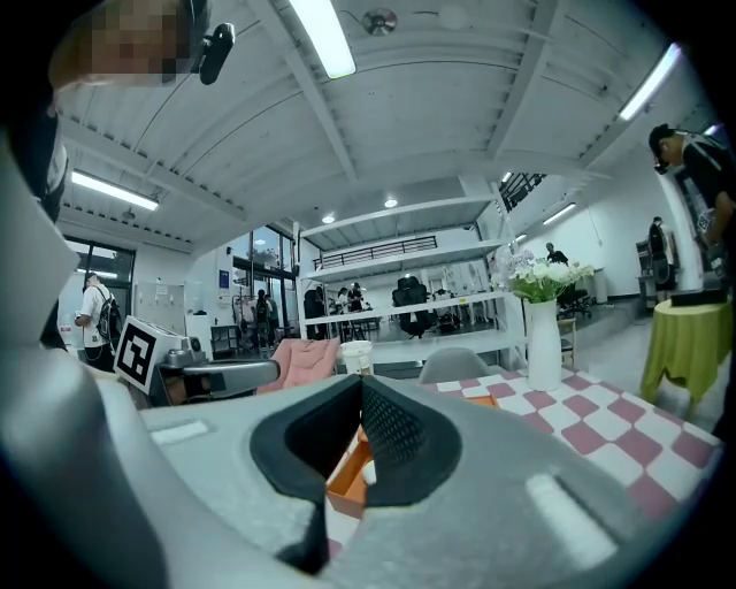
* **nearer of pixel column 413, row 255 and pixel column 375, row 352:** pixel column 413, row 255
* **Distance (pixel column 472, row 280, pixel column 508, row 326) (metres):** 2.9
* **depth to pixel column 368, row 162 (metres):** 2.0
